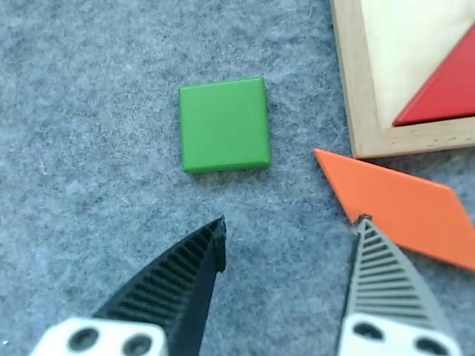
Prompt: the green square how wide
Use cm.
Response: Maybe 3.4 centimeters.

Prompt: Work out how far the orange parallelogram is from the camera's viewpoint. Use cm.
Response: It's roughly 11.7 centimeters from the lens.

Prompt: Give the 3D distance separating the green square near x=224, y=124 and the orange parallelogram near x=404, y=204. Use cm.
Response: 7.1 centimeters or so.

